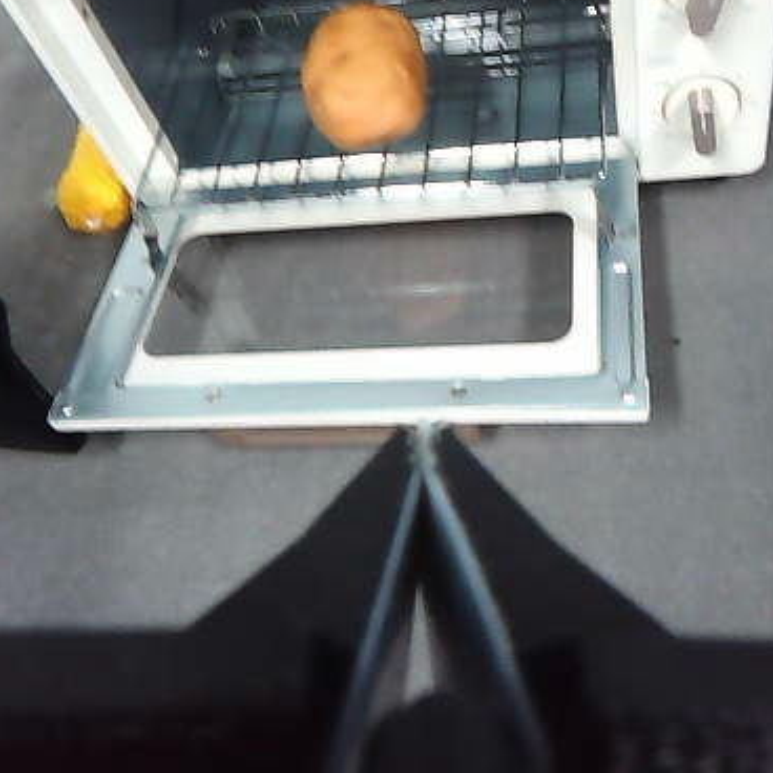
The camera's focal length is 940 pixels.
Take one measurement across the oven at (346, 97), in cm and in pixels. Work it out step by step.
Physical span ≈ 35.4 cm
Opposite edges: (69, 100), (770, 94)
Apparent span = √((770 − 69)² + (100 − 94)²) = 701 px
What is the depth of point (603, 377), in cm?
43.7
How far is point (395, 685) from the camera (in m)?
0.10
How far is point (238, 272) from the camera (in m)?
0.56
